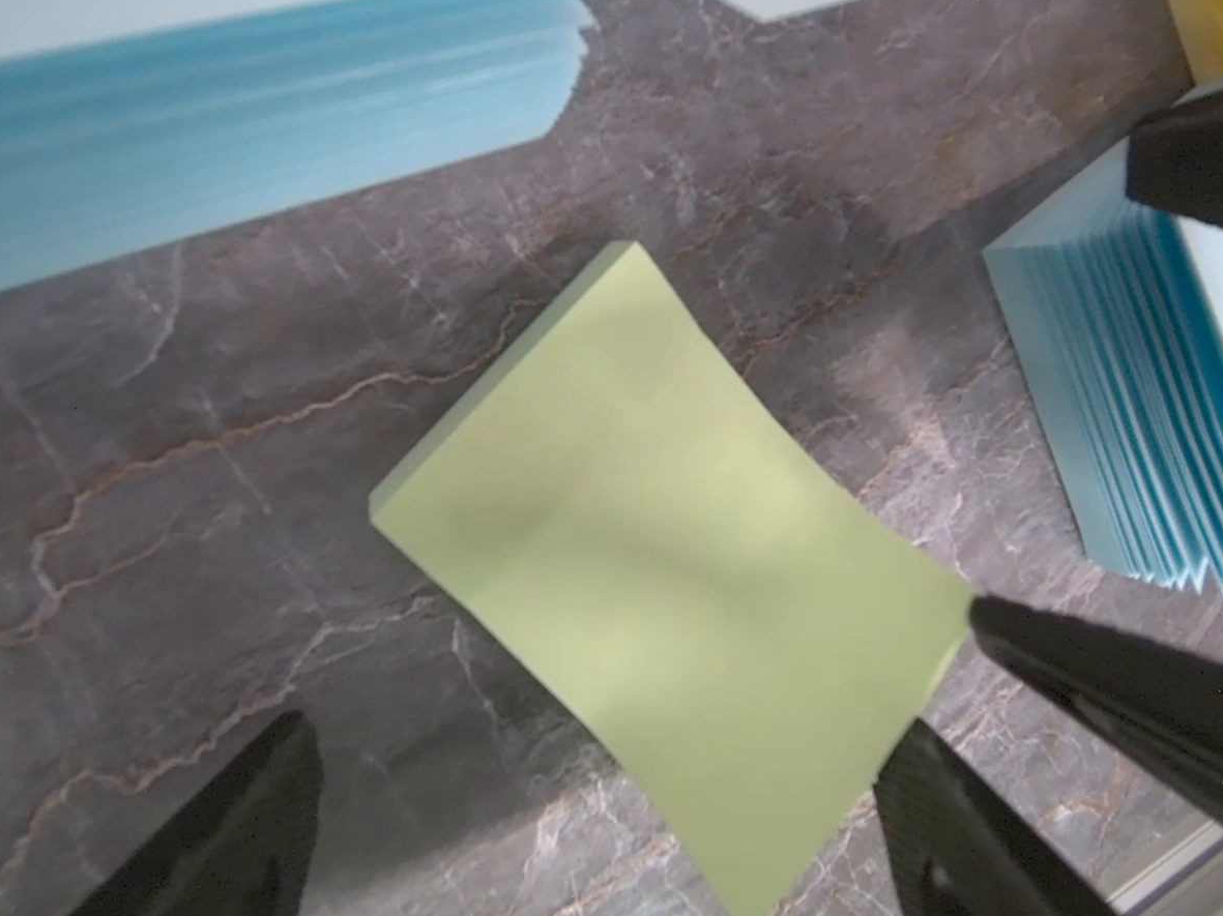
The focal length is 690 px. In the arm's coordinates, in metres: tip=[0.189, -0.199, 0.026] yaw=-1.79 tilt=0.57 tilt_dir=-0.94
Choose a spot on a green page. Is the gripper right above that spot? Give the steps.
Green page: pixel (590, 563)
Spot straight below the gripper: (547, 690)
Offset right in the picture ≈ 0.002 m
Offset up in the picture ≈ 0.023 m
Picture right, in the arm's axes = (cos(yaw), sin(yaw)) = (cos(-1.79), sin(-1.79)) = (-0.217, -0.976)
Picture up, in the arm's axes = (-sin(yaw), cos(yaw)) = (0.976, -0.217)
Move = offset right * picture right + offset up * picture up = 0.002 * (-0.217, -0.976) + 0.023 * (0.976, -0.217) = (0.022, -0.007) m
Target = tip + move = (0.189, -0.199) + (0.022, -0.007) = (0.211, -0.206) m
Distance to move = sqrt(0.022^2 + (-0.007)^2) = 0.023 m
Lined up (within 0.02 m)? 0.023 >= 0.02, so no
